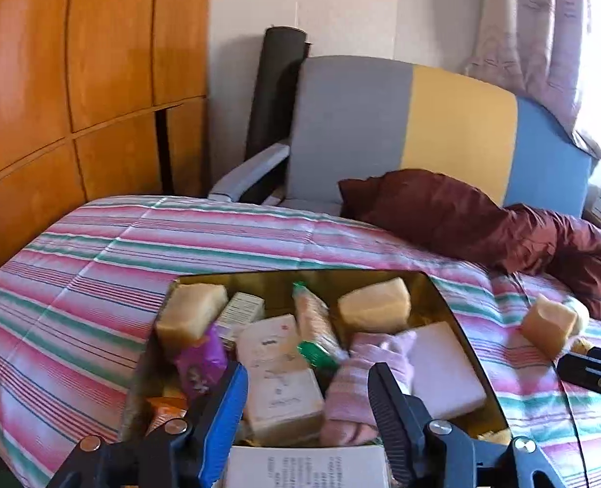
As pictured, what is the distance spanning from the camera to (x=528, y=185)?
0.80 m

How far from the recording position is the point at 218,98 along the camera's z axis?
4.139ft

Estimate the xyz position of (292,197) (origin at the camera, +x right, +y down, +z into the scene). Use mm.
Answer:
(-29, -167, 1064)

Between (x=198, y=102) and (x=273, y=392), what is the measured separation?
1.32m

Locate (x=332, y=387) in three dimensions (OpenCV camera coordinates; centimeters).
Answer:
(2.2, 9.6, 18.5)

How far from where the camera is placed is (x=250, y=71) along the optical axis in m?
1.17

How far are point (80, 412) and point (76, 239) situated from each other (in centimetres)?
37.9

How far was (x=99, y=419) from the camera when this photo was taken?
0.19 m

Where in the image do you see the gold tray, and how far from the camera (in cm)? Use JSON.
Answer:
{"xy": [429, 304], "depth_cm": 29.4}

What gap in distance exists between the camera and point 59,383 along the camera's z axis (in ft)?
0.70

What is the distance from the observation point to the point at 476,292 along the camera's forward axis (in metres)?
0.36

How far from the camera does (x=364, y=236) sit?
465 mm

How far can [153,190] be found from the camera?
3.432 ft

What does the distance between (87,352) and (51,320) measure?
99 mm

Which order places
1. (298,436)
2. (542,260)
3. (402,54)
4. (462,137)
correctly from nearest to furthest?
(298,436)
(542,260)
(462,137)
(402,54)

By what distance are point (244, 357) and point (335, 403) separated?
7.9cm

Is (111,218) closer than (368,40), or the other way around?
(111,218)

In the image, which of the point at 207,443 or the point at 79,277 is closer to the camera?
the point at 207,443
